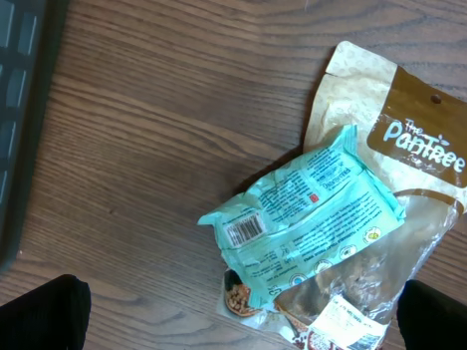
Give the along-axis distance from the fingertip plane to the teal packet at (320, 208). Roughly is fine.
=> 0.11 meters.
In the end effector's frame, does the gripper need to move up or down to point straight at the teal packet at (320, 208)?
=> The gripper should go down.
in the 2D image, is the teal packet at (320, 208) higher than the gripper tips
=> Yes.
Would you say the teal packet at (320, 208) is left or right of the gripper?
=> The answer is right.
